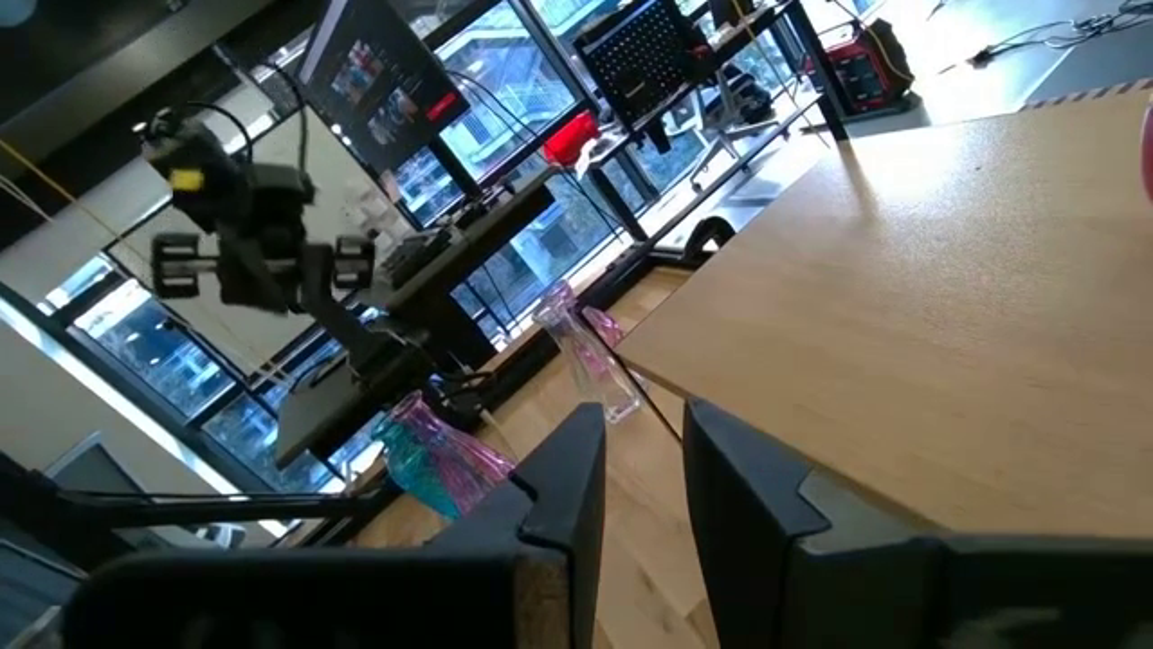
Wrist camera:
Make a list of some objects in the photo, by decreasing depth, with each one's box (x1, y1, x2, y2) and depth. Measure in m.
red object: [802, 20, 912, 115]; 2.975 m
red object: [544, 110, 600, 166]; 2.889 m
black computer monitor: [573, 0, 701, 132]; 2.338 m
black computer monitor: [297, 0, 468, 173]; 1.245 m
pink glass vase: [533, 281, 643, 424]; 0.617 m

